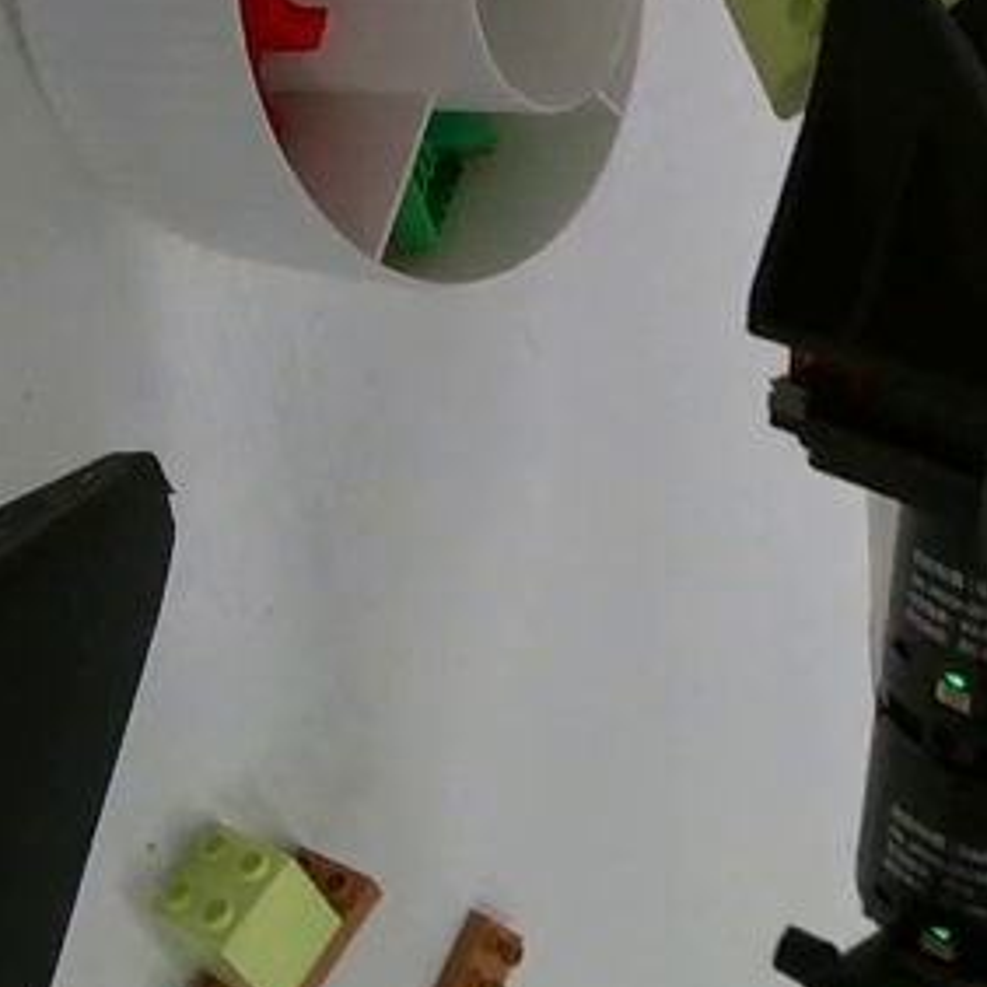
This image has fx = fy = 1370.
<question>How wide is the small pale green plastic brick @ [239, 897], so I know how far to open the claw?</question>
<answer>That'd be about 2.0 inches.</answer>
